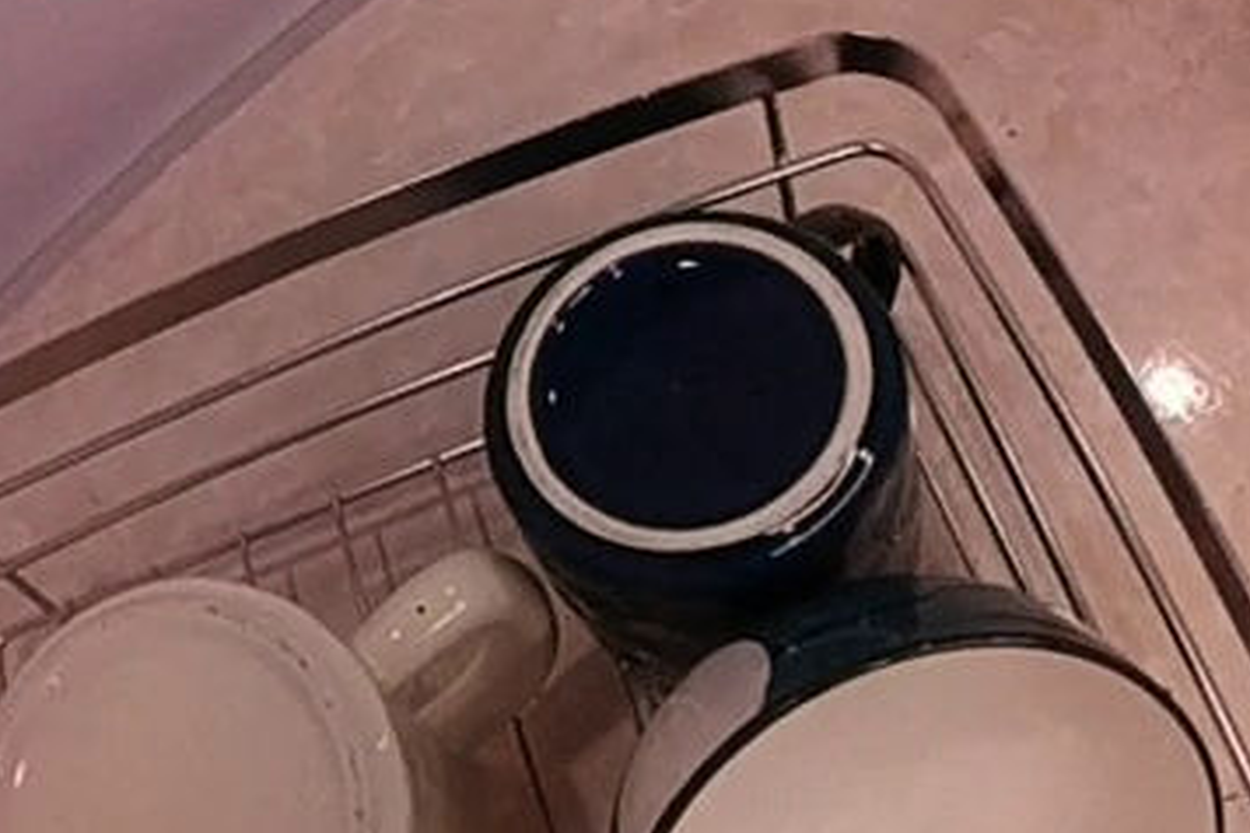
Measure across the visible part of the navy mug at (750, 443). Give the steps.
Actual size ≈ 7.8 cm
Endpoints: (490, 460), (909, 433)
Size in the image = √((909 - 490)² + (460 - 433)²) = 420 px
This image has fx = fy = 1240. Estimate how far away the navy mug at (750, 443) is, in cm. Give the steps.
Depth = focal length × actual size / size in the image = 1240 × 7.8 / 420 = 23.0 cm
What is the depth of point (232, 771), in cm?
21.2
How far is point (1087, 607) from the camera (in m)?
0.316
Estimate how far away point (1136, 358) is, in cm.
34.6
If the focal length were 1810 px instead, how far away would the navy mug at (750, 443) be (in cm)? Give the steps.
Depth = focal length × actual size / size in the image = 1810 × 7.8 / 420 = 33.6 cm
